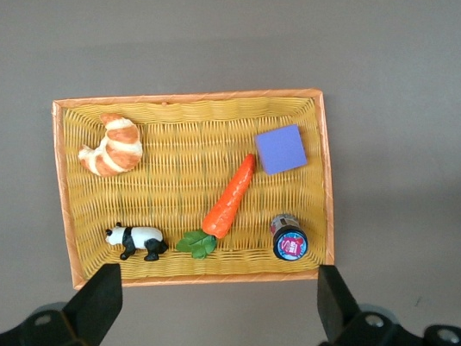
Input: Relative to the gripper's current aim, how far over and up or down is the basket seen at (198, 136)? Roughly is fine.
Output: 6 centimeters to the left, then 6 centimeters up
Input: How far must I push the gripper forward so the fingertips line up with the basket seen at (198, 136)? Roughly is fine.
Output: approximately 39 centimeters
